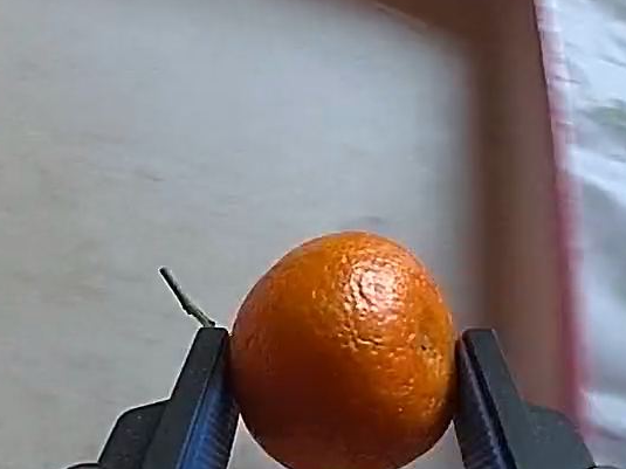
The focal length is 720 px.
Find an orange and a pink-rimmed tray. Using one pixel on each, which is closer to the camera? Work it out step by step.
Orange: pixel (343, 339), depth ≈ 9.9 cm
Pink-rimmed tray: pixel (102, 49), depth ≈ 18.5 cm
Depths: 9.9 < 18.5
Closer: orange
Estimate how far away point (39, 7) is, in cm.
18.7
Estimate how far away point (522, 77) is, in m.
0.201
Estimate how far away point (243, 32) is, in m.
0.203
